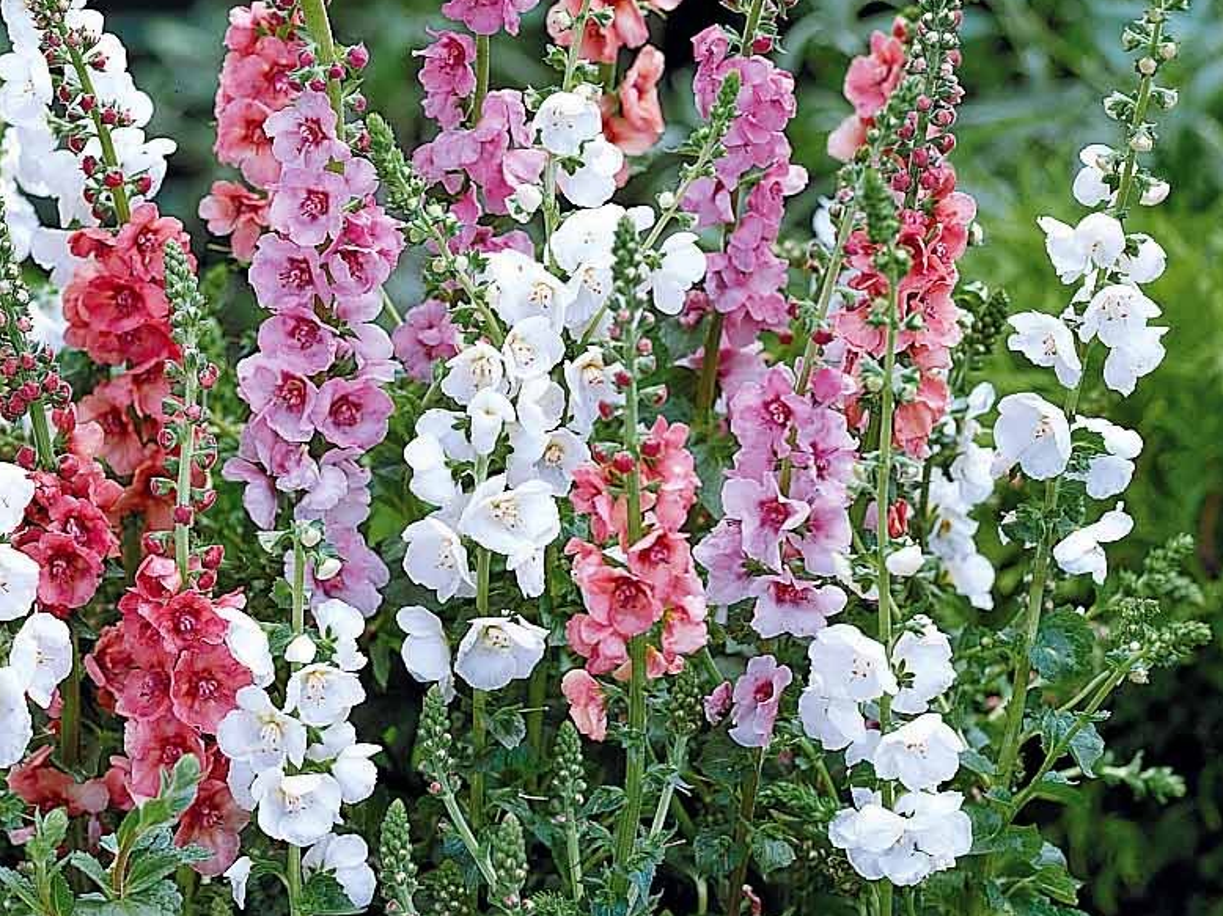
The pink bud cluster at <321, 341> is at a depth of 1084 millimetres.
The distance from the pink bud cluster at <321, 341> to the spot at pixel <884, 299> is 179 millimetres.
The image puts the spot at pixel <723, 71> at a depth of 1116 millimetres.
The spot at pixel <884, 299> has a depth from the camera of 1095 millimetres.
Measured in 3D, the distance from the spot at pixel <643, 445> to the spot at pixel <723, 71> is 138 millimetres.
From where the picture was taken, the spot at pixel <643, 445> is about 1055 millimetres away.
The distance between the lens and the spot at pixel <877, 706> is 1083 millimetres.
